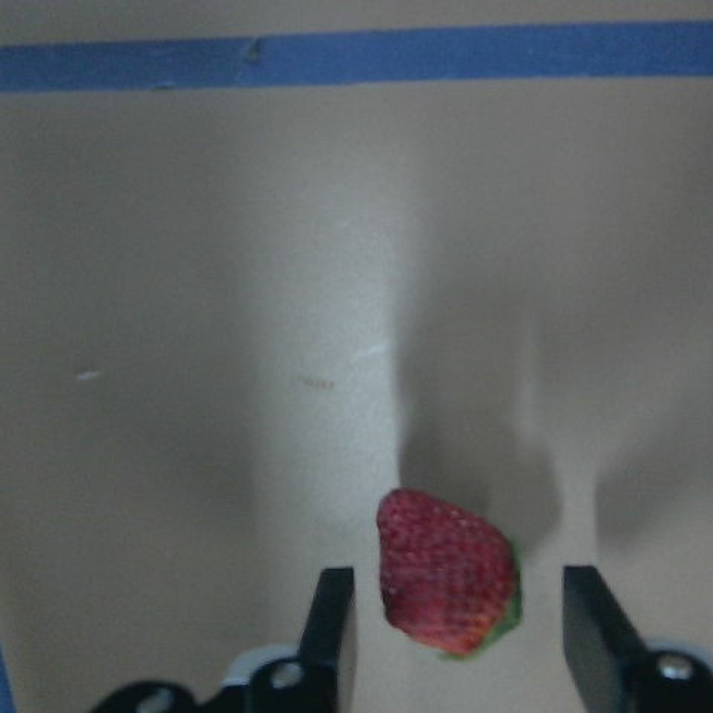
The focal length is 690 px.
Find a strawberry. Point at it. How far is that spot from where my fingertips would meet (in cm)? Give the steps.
Where the fingertips would meet: at (458, 607), depth ≈ 16.0 cm
Strawberry: at (449, 563), depth ≈ 14.8 cm
Ahead = object depth − fingertip depth = 14.8 − 16.0 = -1.2 cm
Right of the fingertips ≈ -0.3 cm
Down from the fingertips ≈ -1.4 cm
Distance = √(ahead² + right² + down²) = √((-1.2)² + (-0.3)² + (-1.4)²) = 1.9 cm
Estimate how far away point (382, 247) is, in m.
0.15
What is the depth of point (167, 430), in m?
0.18
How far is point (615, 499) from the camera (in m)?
0.16
